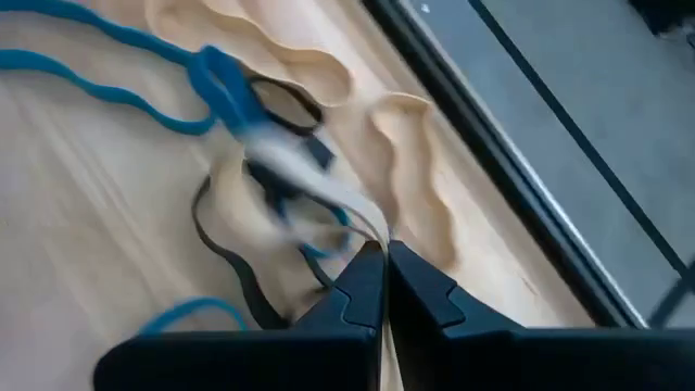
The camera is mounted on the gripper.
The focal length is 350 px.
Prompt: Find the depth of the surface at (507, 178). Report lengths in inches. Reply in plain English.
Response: The z-distance from the camera to the surface at (507, 178) is 10.8in.

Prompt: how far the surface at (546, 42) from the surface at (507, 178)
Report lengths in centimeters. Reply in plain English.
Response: A straight line from the surface at (546, 42) to the surface at (507, 178) would be 183.1cm long.

